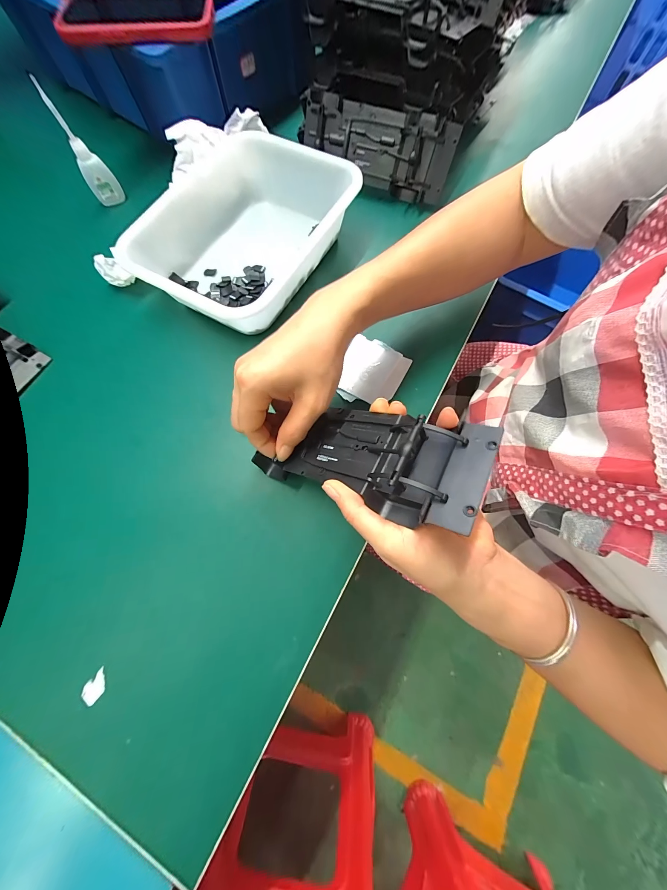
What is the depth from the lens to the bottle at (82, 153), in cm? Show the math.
Opposite edges: (28, 74), (121, 204)
Real size parallel to the image plane ≈ 20.3 cm
Apparent size = √((121 − 28)² + (204 − 74)²) = 160 px
Focal length ≈ 280 px
Depth = focal length × real size / apparent size = 280 × 20.3 / 160 = 35.5 cm
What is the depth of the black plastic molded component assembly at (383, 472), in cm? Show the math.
Opposite edges: (256, 452), (487, 487)
Real size parallel to the image plane ≈ 17.1 cm
Apparent size = √((487 − 256)² + (487 − 452)²) = 234 px
Depth = focal length × real size / apparent size = 280 × 17.1 / 234 = 20.5 cm
